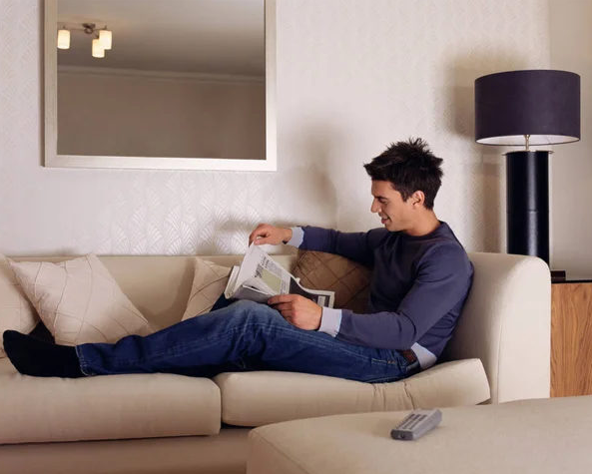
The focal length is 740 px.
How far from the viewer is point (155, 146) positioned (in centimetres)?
308

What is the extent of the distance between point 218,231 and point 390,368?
1.17 m

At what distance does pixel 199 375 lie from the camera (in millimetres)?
2191

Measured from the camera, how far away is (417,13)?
3353mm

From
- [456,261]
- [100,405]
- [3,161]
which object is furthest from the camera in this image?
[3,161]

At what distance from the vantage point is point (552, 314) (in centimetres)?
295

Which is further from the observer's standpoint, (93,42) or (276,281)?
(93,42)

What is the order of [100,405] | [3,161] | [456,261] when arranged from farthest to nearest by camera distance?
[3,161] > [456,261] > [100,405]

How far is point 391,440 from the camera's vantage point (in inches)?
52.3

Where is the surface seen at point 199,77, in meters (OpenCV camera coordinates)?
(-0.41, -0.68, 3.15)

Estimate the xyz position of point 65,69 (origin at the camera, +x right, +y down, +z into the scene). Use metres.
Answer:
(-0.94, -0.68, 3.00)

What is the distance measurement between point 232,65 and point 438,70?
95 cm

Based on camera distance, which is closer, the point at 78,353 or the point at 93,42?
the point at 78,353

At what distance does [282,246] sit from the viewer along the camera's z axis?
317cm

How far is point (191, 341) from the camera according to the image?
210cm

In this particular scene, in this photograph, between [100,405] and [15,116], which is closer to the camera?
[100,405]

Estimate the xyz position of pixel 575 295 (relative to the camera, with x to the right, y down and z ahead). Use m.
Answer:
(1.12, 0.24, 2.96)

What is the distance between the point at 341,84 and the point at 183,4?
76 centimetres

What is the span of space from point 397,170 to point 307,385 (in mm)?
822

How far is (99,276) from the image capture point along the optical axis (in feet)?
8.66

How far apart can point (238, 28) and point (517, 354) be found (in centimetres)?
180

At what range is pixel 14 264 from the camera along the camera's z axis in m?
2.51

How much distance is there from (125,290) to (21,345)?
2.39 ft
